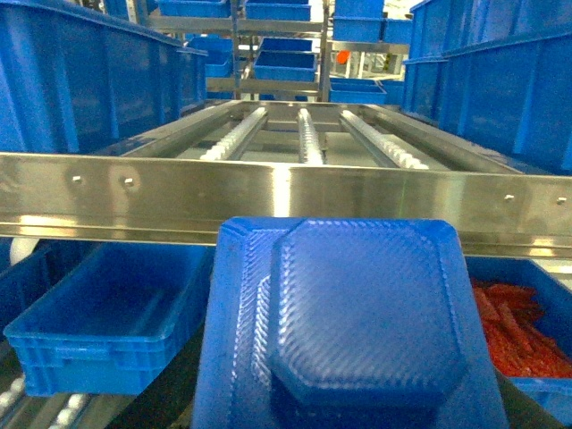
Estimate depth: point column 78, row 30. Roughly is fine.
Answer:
403mm
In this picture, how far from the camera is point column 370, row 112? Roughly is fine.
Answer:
1180mm
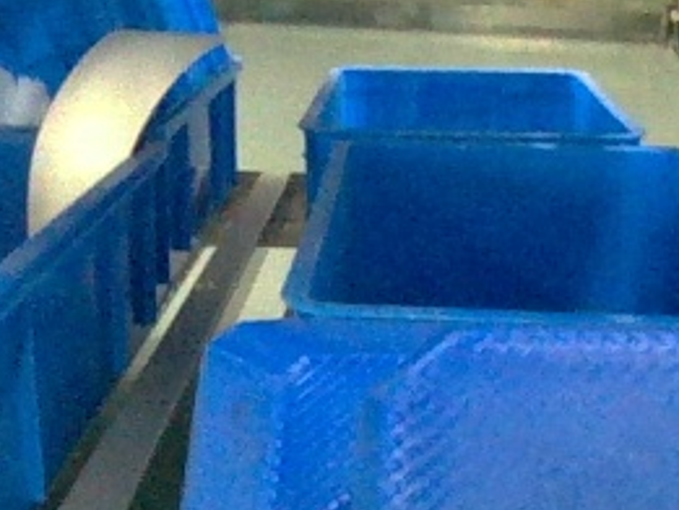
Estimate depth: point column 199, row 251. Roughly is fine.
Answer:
1123mm
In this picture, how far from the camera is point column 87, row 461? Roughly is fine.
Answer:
701mm
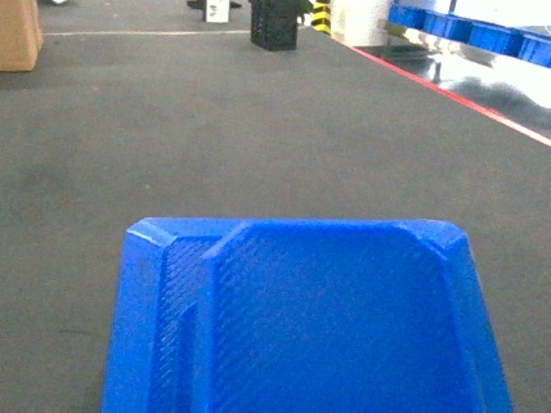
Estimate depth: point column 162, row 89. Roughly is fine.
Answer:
956mm
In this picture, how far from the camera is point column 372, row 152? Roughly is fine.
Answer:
767mm
